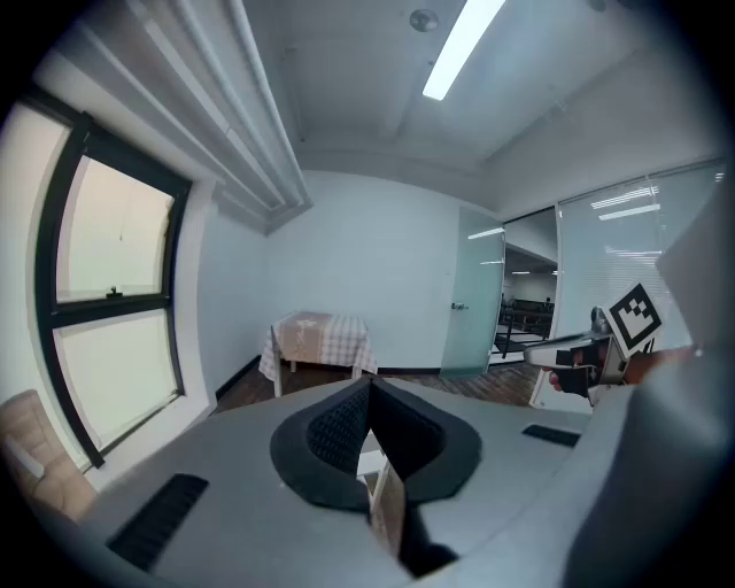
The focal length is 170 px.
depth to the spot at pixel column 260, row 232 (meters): 1.71
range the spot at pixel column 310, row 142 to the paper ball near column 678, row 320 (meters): Not found
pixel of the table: column 315, row 338
